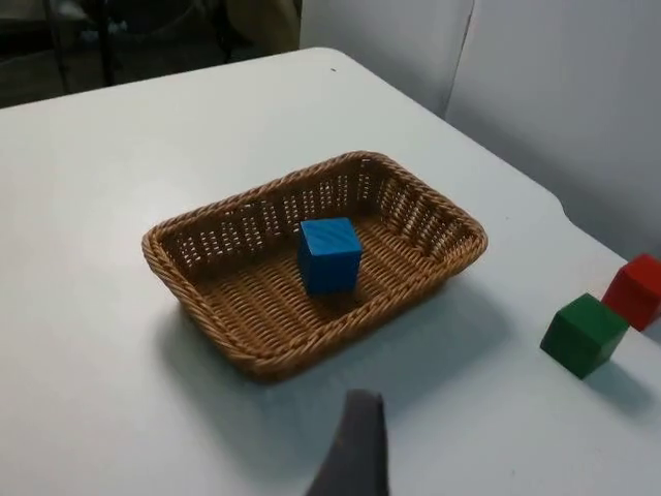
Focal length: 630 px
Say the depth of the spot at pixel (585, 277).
70 centimeters

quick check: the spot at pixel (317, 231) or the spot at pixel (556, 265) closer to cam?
the spot at pixel (317, 231)

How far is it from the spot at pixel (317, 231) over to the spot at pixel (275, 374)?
14 centimeters

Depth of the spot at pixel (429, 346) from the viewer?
59 centimeters

